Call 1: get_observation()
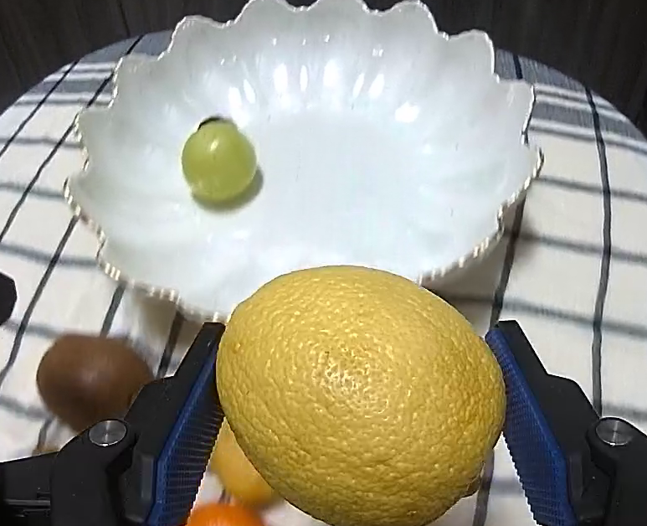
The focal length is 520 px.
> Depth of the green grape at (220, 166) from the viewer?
30.9 cm.
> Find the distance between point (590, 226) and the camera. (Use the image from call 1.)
31.1 cm.
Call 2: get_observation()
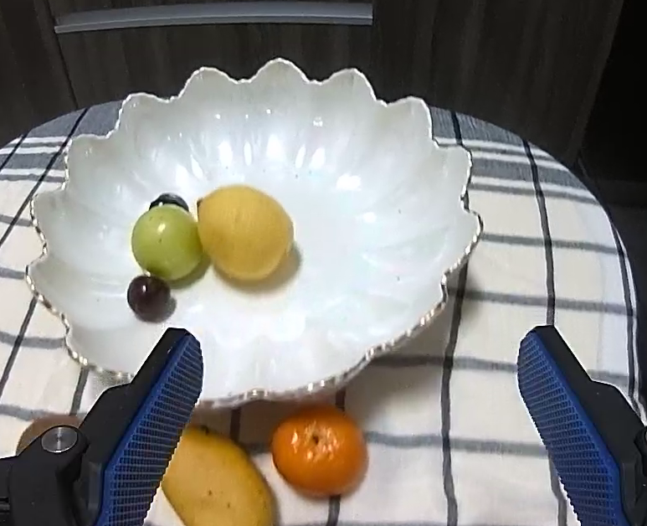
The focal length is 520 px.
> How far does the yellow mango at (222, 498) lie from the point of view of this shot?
22.8 cm.
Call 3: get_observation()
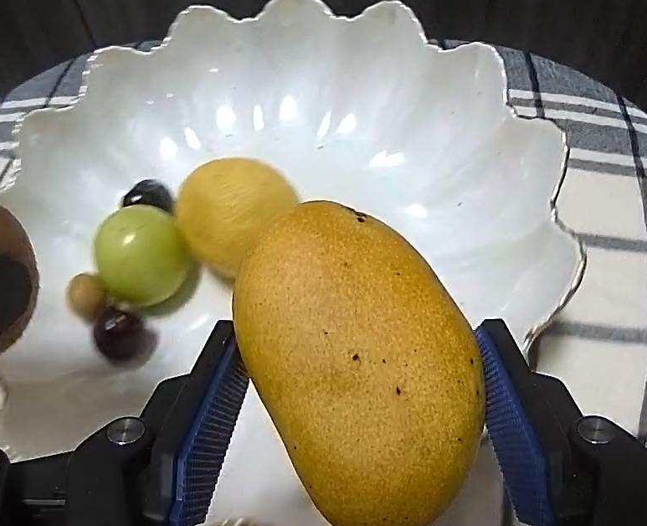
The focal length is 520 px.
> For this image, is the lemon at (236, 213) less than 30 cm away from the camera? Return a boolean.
True
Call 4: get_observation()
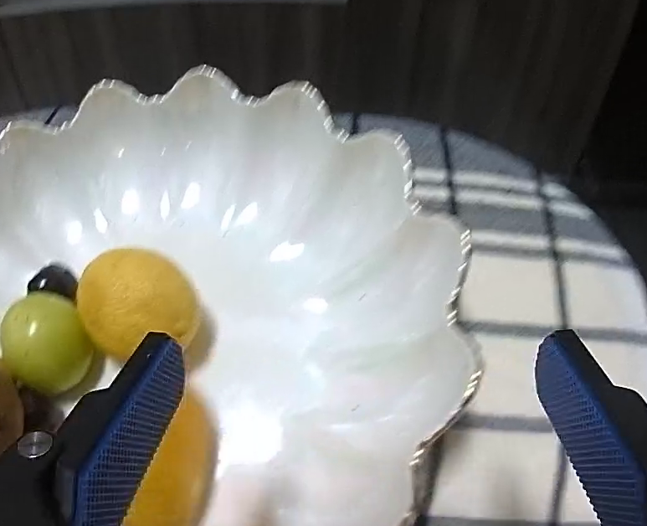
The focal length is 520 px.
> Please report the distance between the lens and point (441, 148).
34.8 cm.
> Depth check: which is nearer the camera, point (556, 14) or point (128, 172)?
Point (128, 172).
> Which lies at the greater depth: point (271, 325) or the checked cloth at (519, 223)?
The checked cloth at (519, 223).
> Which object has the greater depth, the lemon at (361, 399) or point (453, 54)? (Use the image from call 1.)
Point (453, 54).
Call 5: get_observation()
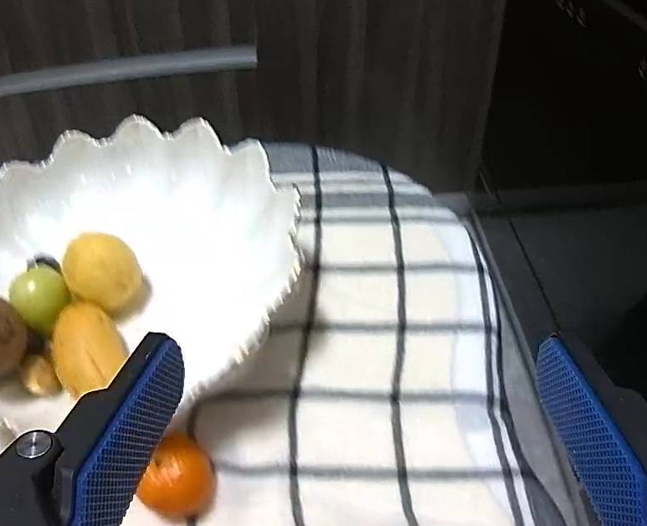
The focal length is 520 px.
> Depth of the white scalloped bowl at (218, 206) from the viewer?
40.2 cm.
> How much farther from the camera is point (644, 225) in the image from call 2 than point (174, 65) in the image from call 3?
35.7 cm.
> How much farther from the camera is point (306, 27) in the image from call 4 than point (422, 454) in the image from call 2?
40.9 cm.
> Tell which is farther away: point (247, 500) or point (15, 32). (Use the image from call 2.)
Point (15, 32).
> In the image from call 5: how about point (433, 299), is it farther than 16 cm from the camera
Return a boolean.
True
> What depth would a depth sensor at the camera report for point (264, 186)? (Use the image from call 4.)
28.9 cm.
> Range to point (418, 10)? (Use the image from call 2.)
74.0 cm.
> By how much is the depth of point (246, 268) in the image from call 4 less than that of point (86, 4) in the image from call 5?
41.4 cm.
